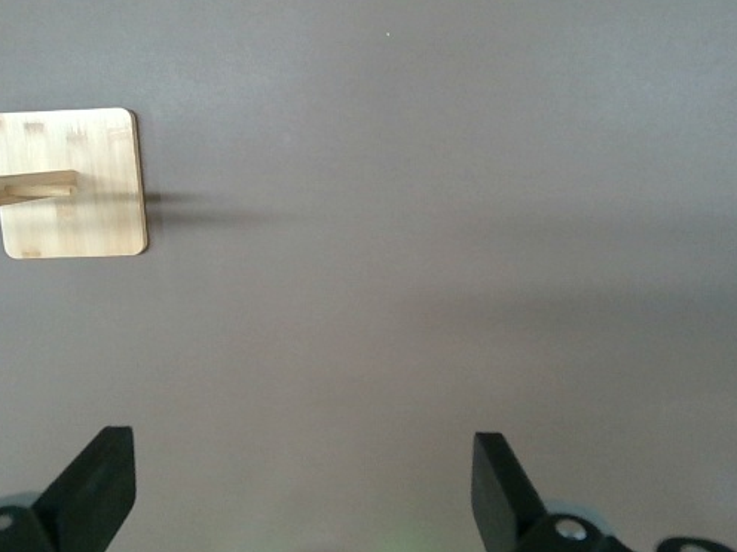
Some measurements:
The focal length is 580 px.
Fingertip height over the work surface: 48 cm
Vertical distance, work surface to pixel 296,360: 0 cm
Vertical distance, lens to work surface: 63 cm
